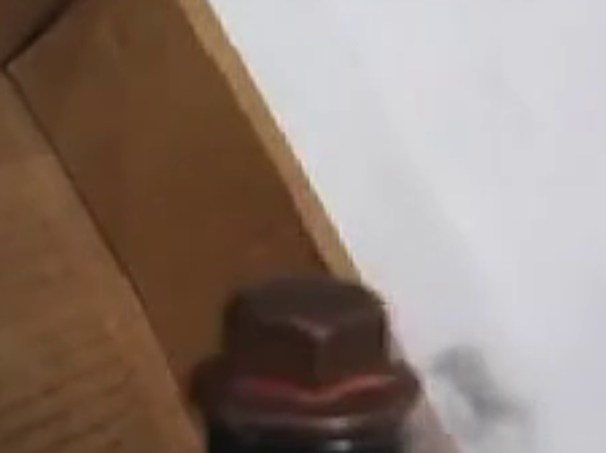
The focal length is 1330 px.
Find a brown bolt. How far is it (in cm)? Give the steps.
Pixel: (305, 368)
Edges: (216, 357), (394, 357)
Size in the image = 394 - 216 = 178 px
Actual size ~ 1.5 cm
Depth = focal length * actual size / size in the image = 1330 * 1.5 / 178 = 11.2 cm
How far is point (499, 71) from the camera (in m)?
0.344
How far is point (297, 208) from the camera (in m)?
0.208
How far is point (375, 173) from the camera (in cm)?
29.5
